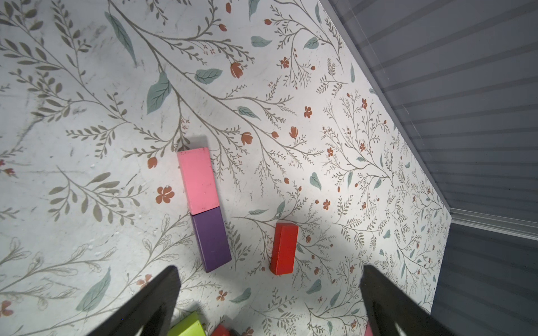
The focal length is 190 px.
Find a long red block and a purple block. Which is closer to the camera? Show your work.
Long red block: pixel (283, 248), depth ≈ 24.6 cm
Purple block: pixel (210, 238), depth ≈ 19.4 cm
Compare the depths: 19.4 < 24.6
Answer: purple block
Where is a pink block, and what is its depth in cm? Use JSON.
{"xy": [198, 179], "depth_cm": 18.6}
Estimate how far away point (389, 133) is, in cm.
40.7
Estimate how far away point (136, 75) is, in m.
0.17
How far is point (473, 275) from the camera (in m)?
0.59
